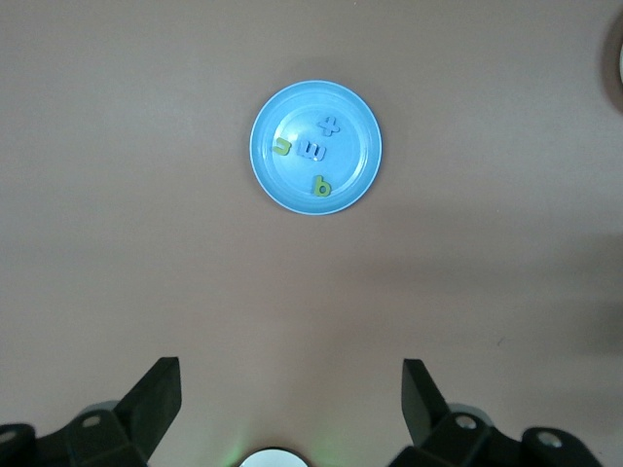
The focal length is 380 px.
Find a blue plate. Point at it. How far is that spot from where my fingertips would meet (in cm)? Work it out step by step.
Where the fingertips would meet: at (290, 380), depth ≈ 16.4 cm
Blue plate: at (314, 146), depth ≈ 58.7 cm
Forward = object depth - fingertip depth = 58.7 - 16.4 = 42.3 cm
Right of the fingertips ≈ 1.1 cm
Down from the fingertips ≈ -20.4 cm
Straight-line distance = √(forward² + right² + down²) = √(42.3² + 1.1² + (-20.4)²) = 47.0 cm
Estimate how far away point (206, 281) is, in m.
0.642
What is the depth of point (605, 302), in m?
0.644
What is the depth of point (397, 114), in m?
0.584
